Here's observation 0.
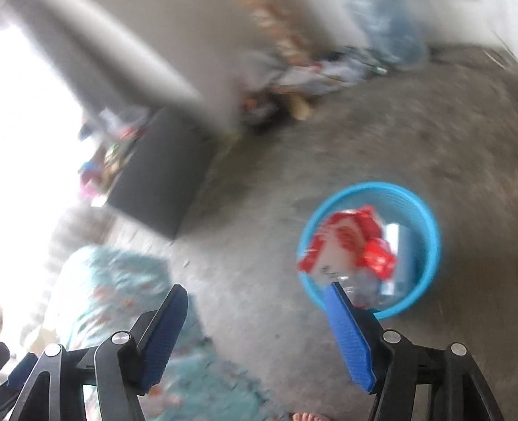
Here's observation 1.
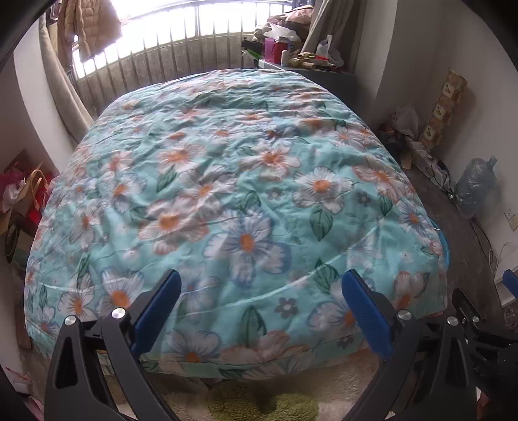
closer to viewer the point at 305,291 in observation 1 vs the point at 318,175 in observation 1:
The point at 305,291 in observation 1.
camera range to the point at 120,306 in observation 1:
13.3 cm.
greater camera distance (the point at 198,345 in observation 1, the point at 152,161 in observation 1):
The point at 152,161 in observation 1.
